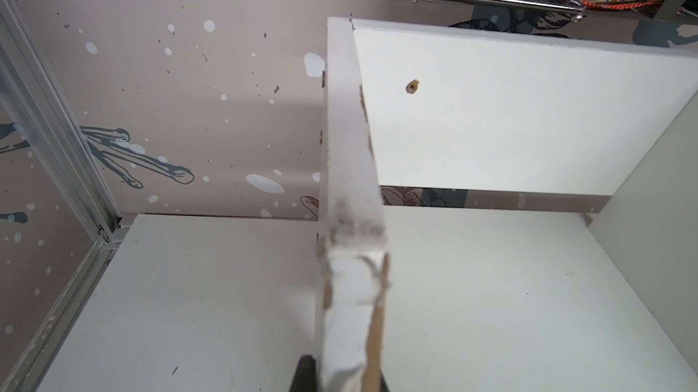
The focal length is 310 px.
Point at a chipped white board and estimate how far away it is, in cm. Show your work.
Pixel: (529, 113)
Opposite edges: (561, 193), (575, 40)
Size in the image = sqrt((575 - 561)^2 + (193 - 40)^2) = 154 px
True size ≈ 8.5 cm
Depth = focal length * true size / size in the image = 310 * 8.5 / 154 = 17.1 cm
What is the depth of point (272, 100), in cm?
44.1
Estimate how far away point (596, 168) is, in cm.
18.2
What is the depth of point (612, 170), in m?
0.183
